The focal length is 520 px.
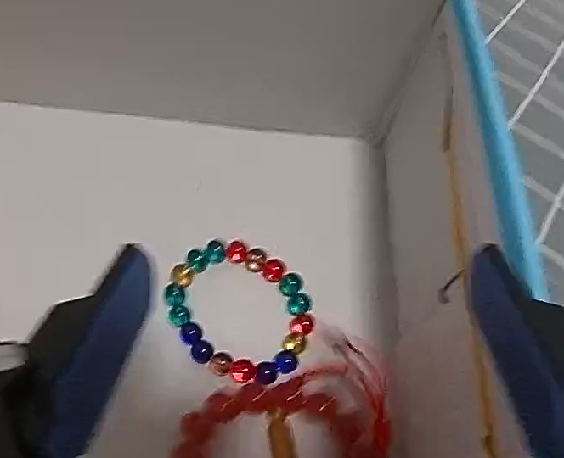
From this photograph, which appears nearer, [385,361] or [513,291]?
[513,291]

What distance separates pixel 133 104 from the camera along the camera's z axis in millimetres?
261

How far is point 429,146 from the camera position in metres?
0.200

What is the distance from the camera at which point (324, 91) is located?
0.246 m

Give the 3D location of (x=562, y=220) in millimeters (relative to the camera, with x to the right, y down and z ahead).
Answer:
(160, 1, 270)

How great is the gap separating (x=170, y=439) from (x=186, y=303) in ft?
0.202

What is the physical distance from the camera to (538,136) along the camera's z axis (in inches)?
11.81

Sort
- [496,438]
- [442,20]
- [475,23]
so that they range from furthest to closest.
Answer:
[442,20]
[475,23]
[496,438]

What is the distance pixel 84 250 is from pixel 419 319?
152 mm

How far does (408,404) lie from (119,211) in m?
0.158

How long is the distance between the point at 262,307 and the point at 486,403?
11.5 centimetres

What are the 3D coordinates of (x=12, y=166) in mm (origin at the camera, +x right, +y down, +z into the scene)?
(-142, -27, 248)

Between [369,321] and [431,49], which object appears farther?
[369,321]

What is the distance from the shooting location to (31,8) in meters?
0.203

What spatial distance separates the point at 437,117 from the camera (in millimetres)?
193

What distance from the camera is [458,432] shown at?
156 millimetres

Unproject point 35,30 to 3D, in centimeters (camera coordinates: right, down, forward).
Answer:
(-11.9, -8.8, 21.6)

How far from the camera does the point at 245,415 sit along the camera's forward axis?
0.210m

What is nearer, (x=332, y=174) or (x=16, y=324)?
(x=16, y=324)

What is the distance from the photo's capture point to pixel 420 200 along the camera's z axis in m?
0.210

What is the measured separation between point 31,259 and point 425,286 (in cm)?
17.6

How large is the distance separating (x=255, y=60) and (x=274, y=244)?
0.282 ft

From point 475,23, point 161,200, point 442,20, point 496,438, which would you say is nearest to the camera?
point 496,438
